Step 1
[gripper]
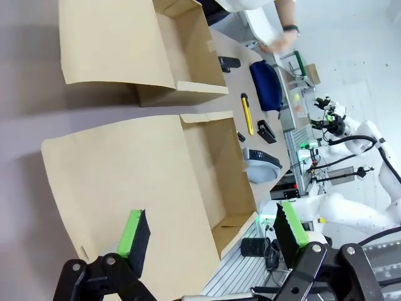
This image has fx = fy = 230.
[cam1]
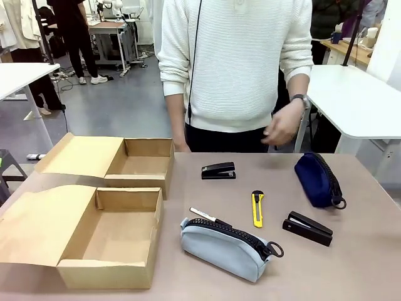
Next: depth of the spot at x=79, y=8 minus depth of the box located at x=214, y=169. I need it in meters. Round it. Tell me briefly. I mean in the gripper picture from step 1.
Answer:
About -0.3 m.
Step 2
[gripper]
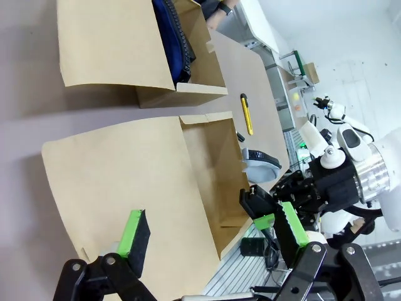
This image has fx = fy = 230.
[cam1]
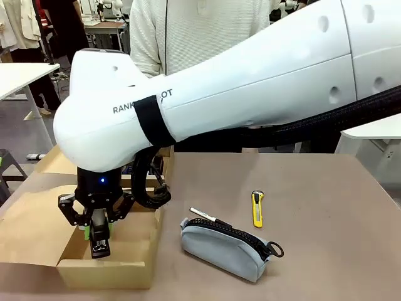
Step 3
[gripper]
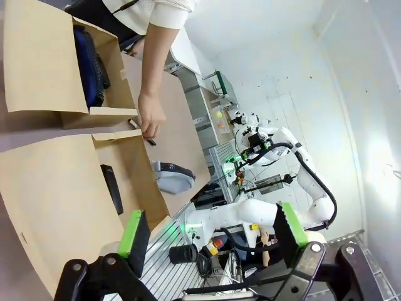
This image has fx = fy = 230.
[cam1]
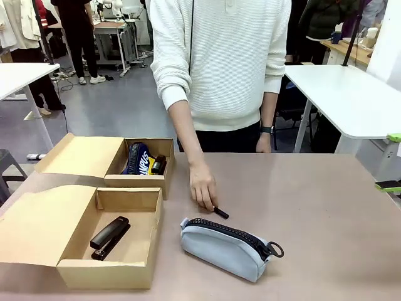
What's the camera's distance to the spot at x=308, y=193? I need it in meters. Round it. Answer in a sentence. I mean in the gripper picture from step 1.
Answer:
I'd say 2.0 m.
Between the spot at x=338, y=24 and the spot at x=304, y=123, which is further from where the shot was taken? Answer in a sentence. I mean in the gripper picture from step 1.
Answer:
The spot at x=338, y=24 is the more distant one.
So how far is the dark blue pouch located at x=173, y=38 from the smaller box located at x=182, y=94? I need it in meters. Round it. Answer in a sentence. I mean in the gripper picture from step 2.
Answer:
They're about 0.1 m apart.
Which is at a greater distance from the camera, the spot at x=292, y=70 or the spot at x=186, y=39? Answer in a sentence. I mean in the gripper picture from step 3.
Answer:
It would be the spot at x=292, y=70.
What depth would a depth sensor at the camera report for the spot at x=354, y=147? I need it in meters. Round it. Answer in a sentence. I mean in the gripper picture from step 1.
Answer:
It's roughly 0.9 m from the lens.
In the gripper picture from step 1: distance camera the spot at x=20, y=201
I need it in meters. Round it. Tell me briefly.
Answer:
0.2 m.
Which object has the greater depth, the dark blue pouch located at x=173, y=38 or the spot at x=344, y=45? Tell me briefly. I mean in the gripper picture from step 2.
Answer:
Probably the spot at x=344, y=45.
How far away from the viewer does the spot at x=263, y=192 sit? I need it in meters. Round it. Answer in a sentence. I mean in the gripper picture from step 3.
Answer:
The depth is 2.7 m.
